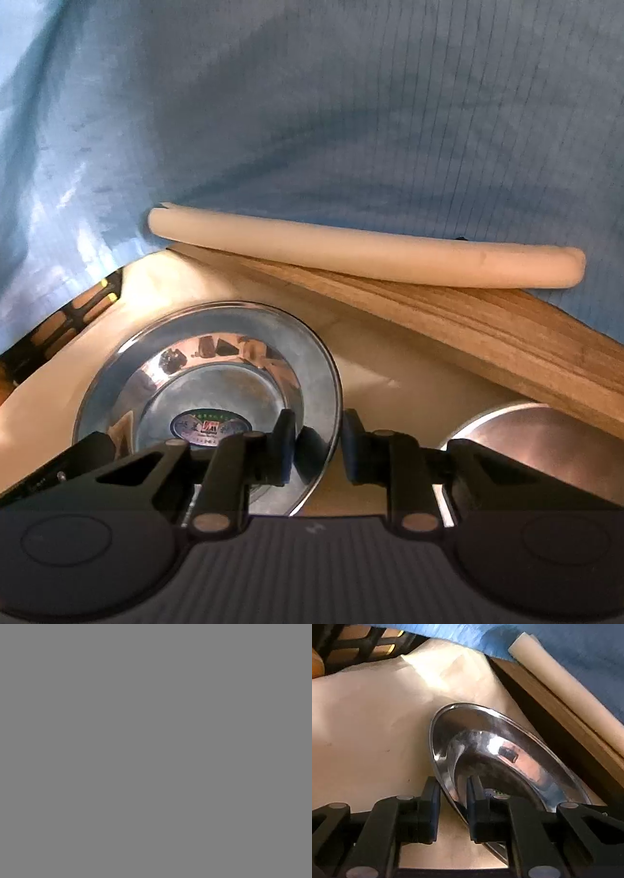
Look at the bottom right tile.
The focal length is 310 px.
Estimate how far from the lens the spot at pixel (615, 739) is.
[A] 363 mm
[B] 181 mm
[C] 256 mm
C
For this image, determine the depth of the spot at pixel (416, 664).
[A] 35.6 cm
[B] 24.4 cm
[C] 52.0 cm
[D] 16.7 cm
B
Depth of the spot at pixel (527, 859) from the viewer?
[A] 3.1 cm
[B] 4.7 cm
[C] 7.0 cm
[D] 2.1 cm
C
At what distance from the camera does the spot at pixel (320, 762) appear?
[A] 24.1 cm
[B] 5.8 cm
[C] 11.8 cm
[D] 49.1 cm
C
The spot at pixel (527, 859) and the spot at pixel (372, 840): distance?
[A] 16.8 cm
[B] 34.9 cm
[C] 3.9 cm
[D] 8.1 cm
C
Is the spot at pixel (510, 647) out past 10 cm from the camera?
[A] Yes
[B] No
A
